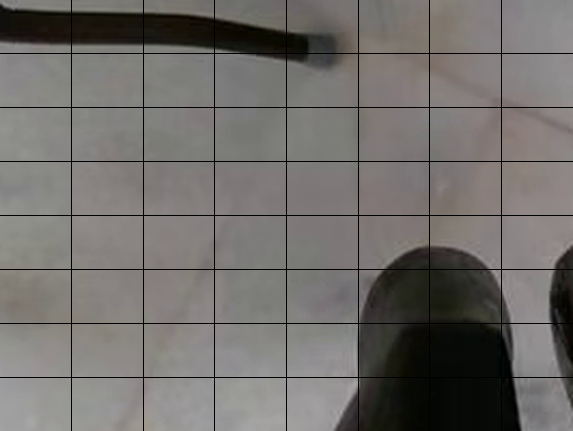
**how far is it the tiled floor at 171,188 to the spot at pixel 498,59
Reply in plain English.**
The distance of the tiled floor at 171,188 from the spot at pixel 498,59 is about 27.7cm.

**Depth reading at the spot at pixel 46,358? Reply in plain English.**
From the lens, the spot at pixel 46,358 is about 69.7cm away.

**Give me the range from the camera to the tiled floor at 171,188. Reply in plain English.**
Seen from the camera, the tiled floor at 171,188 lies at a depth of 70.3cm.

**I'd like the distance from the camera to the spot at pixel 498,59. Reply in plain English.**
The distance from the camera to the spot at pixel 498,59 is 68.1cm.

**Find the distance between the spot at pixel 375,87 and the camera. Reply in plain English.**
Seen from the camera, the spot at pixel 375,87 lies at a depth of 69.2cm.

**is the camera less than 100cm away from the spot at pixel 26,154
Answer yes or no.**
yes

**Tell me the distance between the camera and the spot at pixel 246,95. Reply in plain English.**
The range from the camera to the spot at pixel 246,95 is 70.6cm.

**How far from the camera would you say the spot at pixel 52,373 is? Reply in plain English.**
From the lens, the spot at pixel 52,373 is about 69.4cm away.

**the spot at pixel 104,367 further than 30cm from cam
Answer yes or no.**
yes

